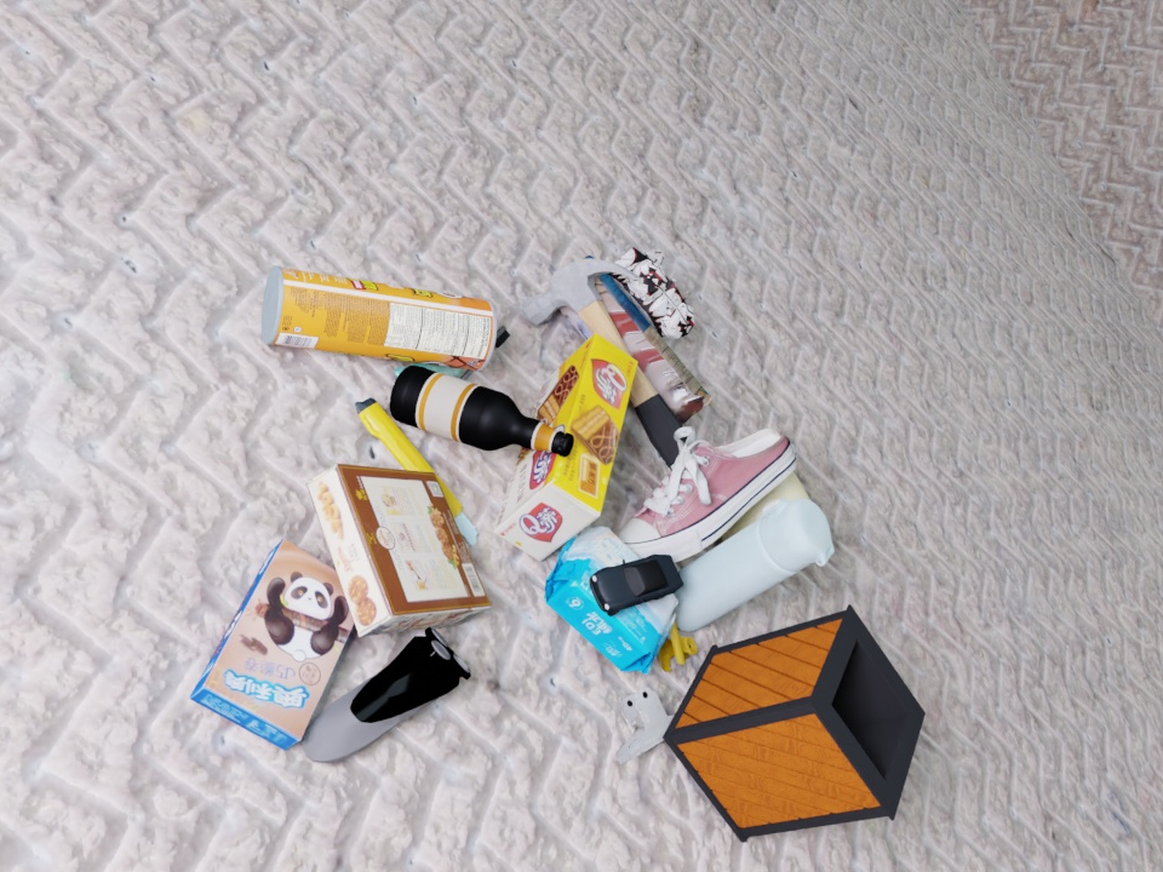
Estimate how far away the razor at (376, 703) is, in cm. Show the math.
Edge pixels: (308, 758), (451, 648)
Actual span parallel to the image plane ≈ 14.9 cm
Span in pixels = sqrt((451 - 308)^2 + (758 - 648)^2) = 180 px
Focal length ≈ 1110 px
Distance = focal length * actual span / span in pixels = 1110 * 14.9 / 180 = 91.9 cm
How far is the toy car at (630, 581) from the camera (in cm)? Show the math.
Edge pixels: (593, 596), (676, 567)
Actual span parallel to the image plane ≈ 8.5 cm
Span in pixels = sqrt((676 - 593)^2 + (596 - 567)^2) = 88 px
Distance = focal length * actual span / span in pixels = 1110 * 8.5 / 88 = 107.2 cm
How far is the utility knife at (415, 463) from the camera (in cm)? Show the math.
Edge pixels: (359, 401), (476, 541)
Actual span parallel to the image plane ≈ 17.7 cm
Span in pixels = sqrt((476 - 359)^2 + (541 - 401)^2) = 182 px
Distance = focal length * actual span / span in pixels = 1110 * 17.7 / 182 = 108.0 cm
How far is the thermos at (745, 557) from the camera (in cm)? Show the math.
Edge pixels: (677, 597), (828, 519)
Actual span parallel to the image plane ≈ 17.5 cm
Span in pixels = sqrt((828 - 677)^2 + (597 - 519)^2) = 170 px
Distance = focal length * actual span / span in pixels = 1110 * 17.5 / 170 = 114.3 cm
